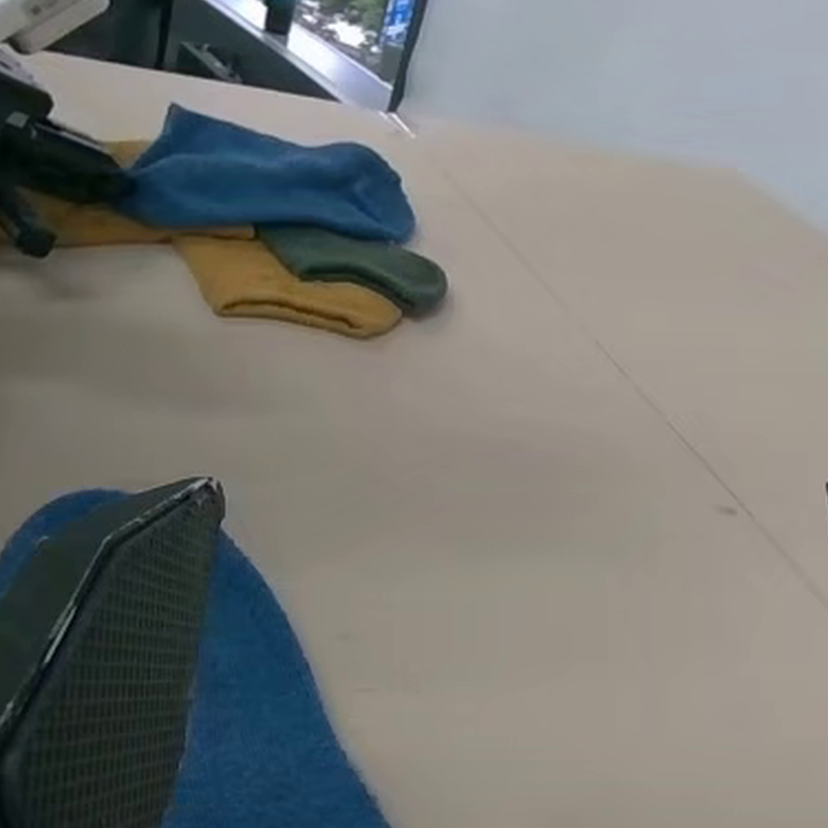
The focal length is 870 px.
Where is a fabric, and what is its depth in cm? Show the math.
Position in the image: (213, 173)
Opposite edges: (137, 159), (413, 218)
Apparent size = √((413 - 137)² + (218 - 159)²) = 282 px
Real size ≈ 15.3 cm
Distance = focal length × real size / apparent size = 870 × 15.3 / 282 = 47.2 cm
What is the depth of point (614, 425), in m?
0.40
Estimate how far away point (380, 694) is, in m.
0.24
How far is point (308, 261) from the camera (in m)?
0.42
